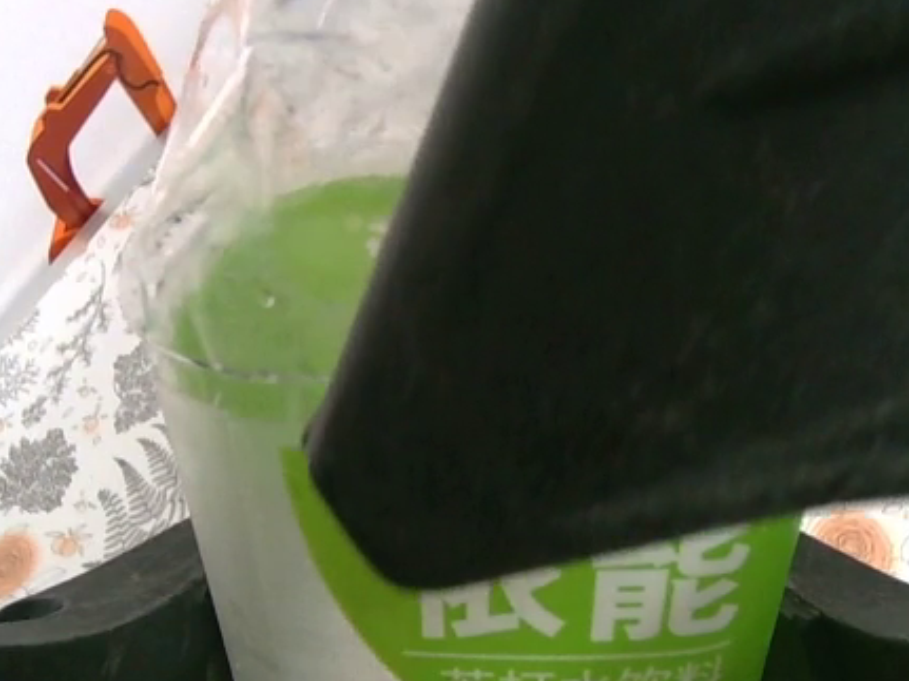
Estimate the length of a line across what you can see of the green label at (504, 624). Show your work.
Actual span ≈ 3.9 cm
Endpoints: (339, 602), (761, 660)
Span in the image = √((761 - 339)² + (660 - 602)²) = 426 px
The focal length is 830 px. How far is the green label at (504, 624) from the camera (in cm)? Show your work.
Distance from the camera = focal length × actual span / span in the image = 830 × 3.9 / 426 = 7.6 cm
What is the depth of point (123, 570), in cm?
8.5
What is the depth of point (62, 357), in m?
0.57
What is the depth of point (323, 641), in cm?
7.2
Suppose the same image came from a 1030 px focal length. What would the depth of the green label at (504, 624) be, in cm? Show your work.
Distance from the camera = focal length × actual span / span in the image = 1030 × 3.9 / 426 = 9.4 cm
